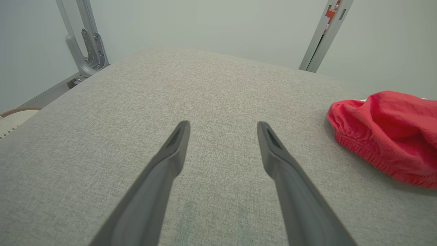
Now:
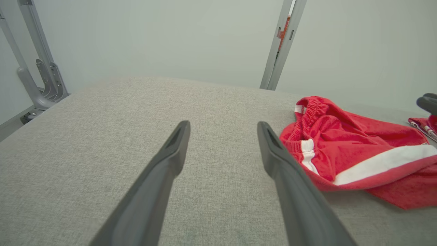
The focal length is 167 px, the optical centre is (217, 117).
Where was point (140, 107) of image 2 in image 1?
[184, 76]
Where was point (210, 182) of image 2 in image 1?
[258, 153]
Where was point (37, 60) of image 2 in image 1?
[83, 30]
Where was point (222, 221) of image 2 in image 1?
[271, 191]
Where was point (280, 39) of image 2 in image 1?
[329, 18]
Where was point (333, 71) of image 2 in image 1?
[386, 59]
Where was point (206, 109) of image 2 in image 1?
[250, 84]
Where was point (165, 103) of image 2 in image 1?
[208, 73]
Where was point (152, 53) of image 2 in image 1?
[189, 28]
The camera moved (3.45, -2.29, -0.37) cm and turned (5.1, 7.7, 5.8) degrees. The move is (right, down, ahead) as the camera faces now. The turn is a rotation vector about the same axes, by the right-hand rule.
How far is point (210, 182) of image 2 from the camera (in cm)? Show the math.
Same point in image 1: (258, 153)
Lens distortion: small
Corrected for the turn = (258, 153) rotated by (-5.1, -7.7, -5.8) degrees = (240, 165)
Parallax in x = 240 − 210 = 30 px
Pixels from centre = 240 − 217 = 23 px
Depth = (focal length × move right − pixels from centre × move ahead) / parallax = (167 × 3.45 − 23 × (-0.37)) / 30 = (576.15 − (-8.51)) / 30 = 584.66 / 30 = 19.5 cm
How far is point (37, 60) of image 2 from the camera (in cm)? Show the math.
Same point in image 1: (83, 30)
Lens distortion: too large to triangulate
Depth by eye ≈ 71.5 cm
